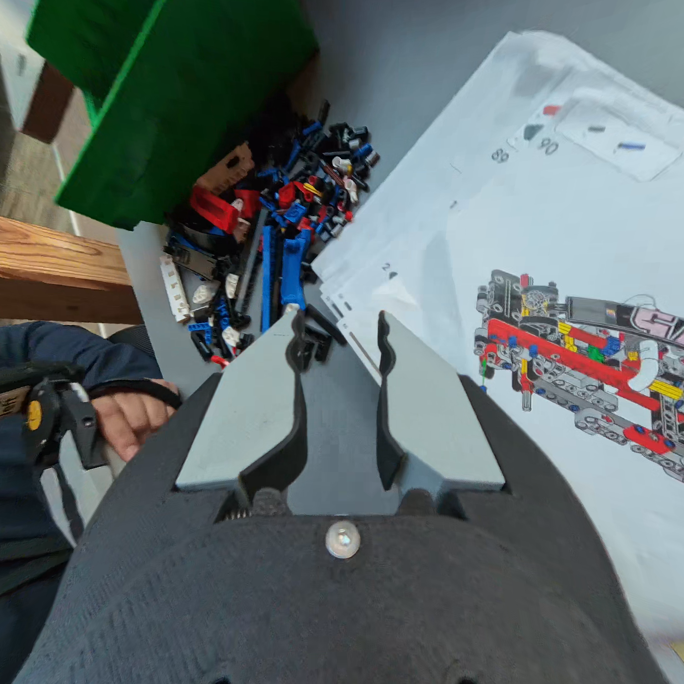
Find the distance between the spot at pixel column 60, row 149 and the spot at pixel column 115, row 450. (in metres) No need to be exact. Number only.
3.57
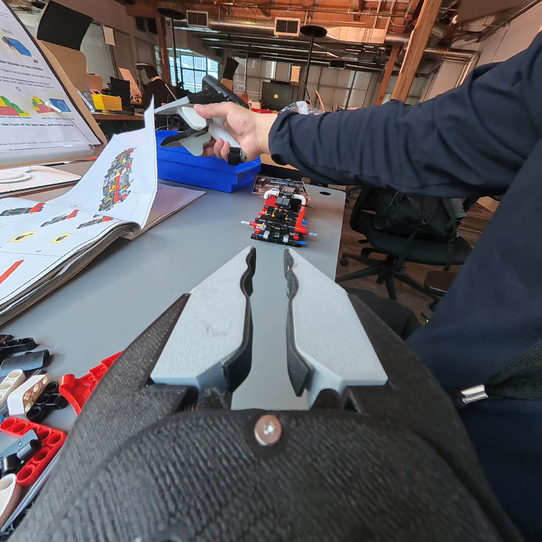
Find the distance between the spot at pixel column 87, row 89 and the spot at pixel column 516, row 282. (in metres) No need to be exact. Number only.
2.54
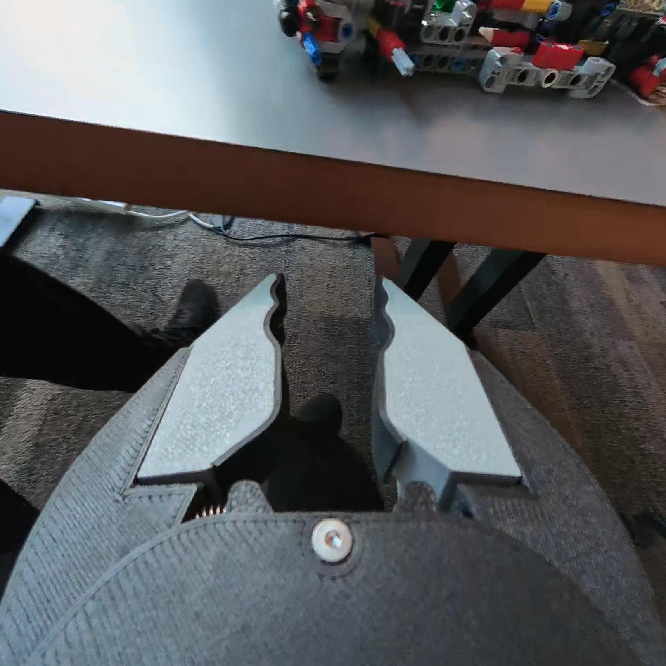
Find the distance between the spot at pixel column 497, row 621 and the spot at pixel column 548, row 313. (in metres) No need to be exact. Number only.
1.16
